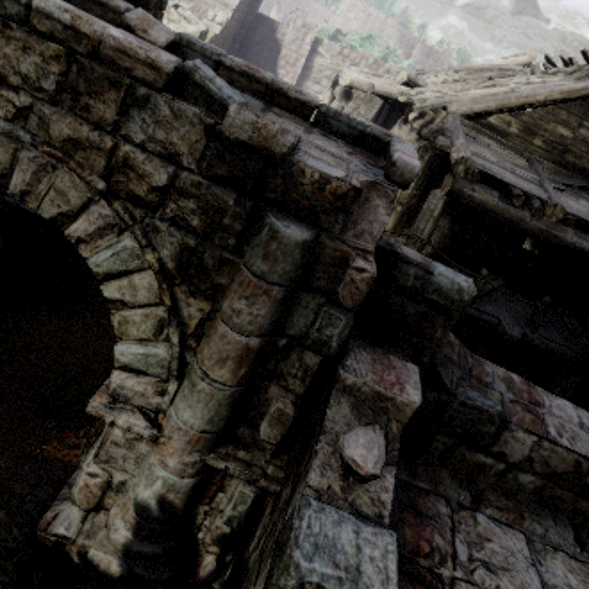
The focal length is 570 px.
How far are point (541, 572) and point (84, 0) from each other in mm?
7419

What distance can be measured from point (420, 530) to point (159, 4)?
1266cm

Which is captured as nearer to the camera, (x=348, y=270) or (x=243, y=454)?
(x=348, y=270)

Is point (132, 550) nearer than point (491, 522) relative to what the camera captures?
Yes

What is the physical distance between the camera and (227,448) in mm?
5605

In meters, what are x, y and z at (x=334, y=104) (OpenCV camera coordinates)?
(1.24, -5.91, 16.91)

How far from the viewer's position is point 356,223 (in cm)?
479

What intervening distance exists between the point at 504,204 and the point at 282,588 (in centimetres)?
918

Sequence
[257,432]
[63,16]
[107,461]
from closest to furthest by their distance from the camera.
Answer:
[63,16] < [257,432] < [107,461]

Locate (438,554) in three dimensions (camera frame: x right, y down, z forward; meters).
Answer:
(1.34, 2.31, 5.58)

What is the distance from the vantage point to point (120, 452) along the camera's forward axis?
5.84m

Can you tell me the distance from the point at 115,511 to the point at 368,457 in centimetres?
272

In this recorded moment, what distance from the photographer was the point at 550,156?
43.0 feet

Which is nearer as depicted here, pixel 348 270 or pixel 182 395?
pixel 348 270

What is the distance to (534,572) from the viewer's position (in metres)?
5.90

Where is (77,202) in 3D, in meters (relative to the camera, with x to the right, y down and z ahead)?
(-1.76, -0.79, 4.79)

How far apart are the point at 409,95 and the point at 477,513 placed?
1218 centimetres

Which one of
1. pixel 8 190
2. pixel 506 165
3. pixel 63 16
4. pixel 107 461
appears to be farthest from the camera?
pixel 506 165

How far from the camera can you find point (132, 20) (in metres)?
5.72

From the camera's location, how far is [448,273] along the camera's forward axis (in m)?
5.59

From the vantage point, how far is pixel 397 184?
203 inches

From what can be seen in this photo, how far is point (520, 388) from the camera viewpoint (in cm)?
688

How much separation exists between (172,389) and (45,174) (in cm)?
213
